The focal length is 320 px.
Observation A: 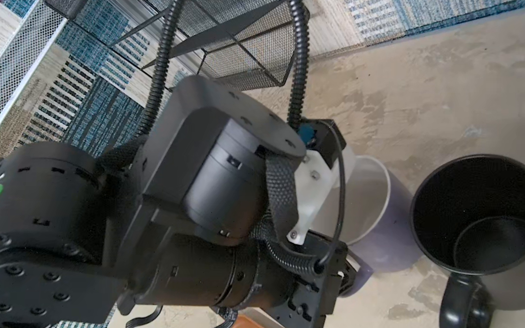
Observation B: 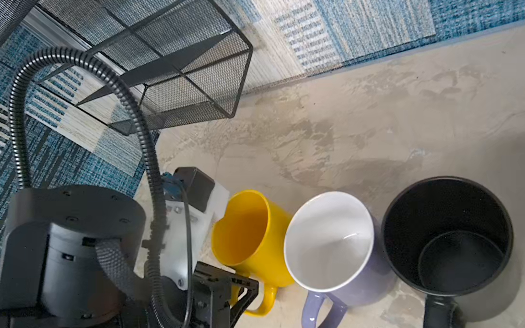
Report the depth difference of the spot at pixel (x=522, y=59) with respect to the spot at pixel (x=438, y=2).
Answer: -6.3 cm
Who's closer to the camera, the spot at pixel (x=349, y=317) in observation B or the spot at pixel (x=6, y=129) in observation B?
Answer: the spot at pixel (x=349, y=317) in observation B
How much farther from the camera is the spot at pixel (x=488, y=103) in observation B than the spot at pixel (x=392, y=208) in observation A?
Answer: 8.7 cm
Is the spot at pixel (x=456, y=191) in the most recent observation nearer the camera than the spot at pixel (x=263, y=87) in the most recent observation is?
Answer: yes
